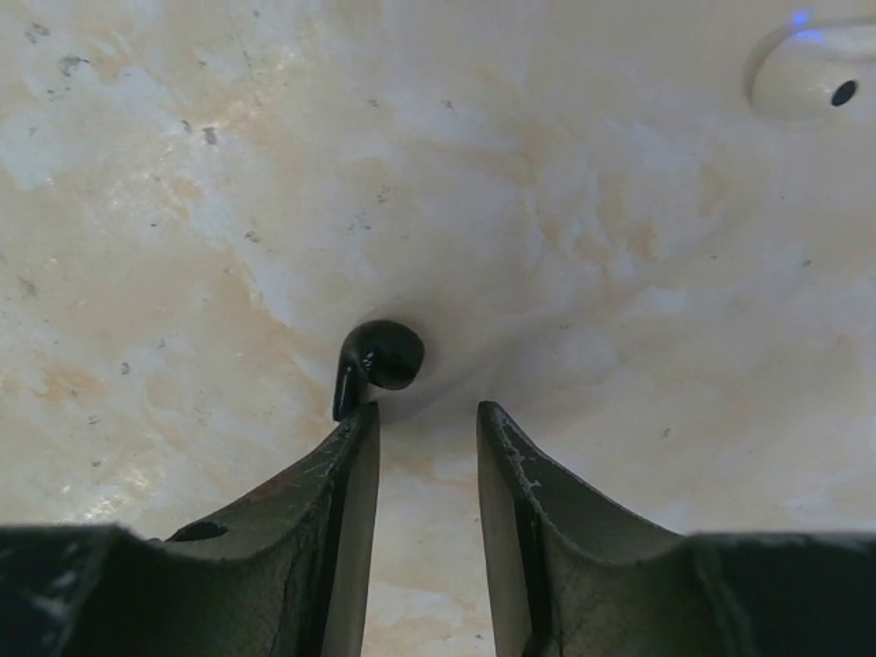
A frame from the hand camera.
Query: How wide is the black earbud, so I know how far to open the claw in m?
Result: 0.015 m
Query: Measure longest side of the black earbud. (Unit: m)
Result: 0.023 m
